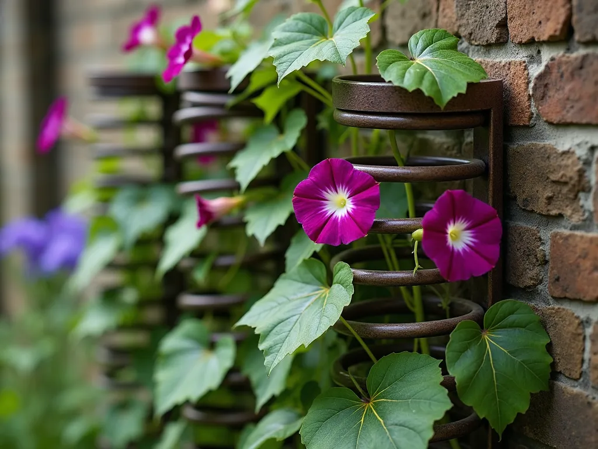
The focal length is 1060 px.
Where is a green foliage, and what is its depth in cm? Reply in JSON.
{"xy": [500, 362], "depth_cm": 77.0}
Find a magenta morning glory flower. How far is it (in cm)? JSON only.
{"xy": [461, 235], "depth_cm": 75.5}
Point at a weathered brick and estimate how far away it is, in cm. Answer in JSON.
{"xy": [546, 179], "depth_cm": 77.1}
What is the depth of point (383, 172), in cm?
77.4
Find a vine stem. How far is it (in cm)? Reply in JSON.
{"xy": [412, 216], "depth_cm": 81.7}
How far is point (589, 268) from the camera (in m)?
0.740
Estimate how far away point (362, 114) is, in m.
0.790
